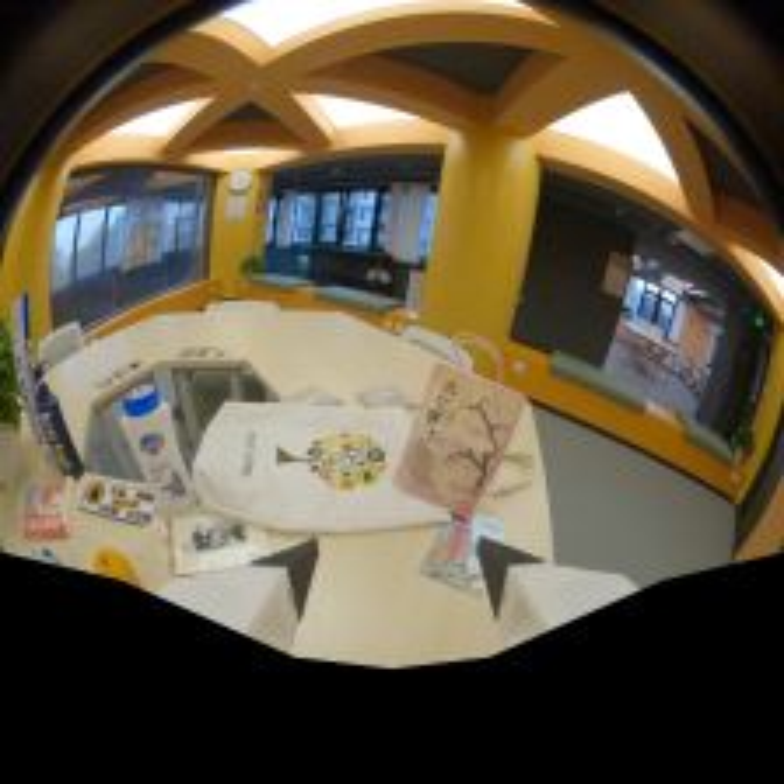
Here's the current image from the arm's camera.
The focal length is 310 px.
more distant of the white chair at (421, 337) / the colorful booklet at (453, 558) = the white chair
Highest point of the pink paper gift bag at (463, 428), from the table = 0.196 metres
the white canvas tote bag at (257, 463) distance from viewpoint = 0.489 metres
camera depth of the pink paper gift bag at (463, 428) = 0.457 metres
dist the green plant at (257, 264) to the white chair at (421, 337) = 3.807 metres
